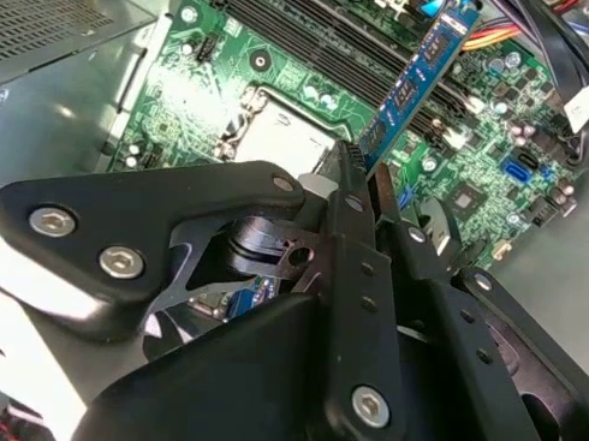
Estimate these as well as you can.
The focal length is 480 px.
### Please give distance of the spot at [495, 327] from the spot at [237, 135]. I need it in cm.
roughly 19.9 cm

### Please give distance of the spot at [204, 22] from the spot at [530, 222]. I need it in cm.
roughly 22.4 cm

### Please give distance of the spot at [112, 280] from the spot at [185, 250]. I need it in cm.
roughly 2.8 cm

### the depth at the spot at [112, 280]? I need it in cm.
roughly 7.2 cm

### distance from camera to the spot at [495, 327]? I need it in cm.
roughly 11.0 cm

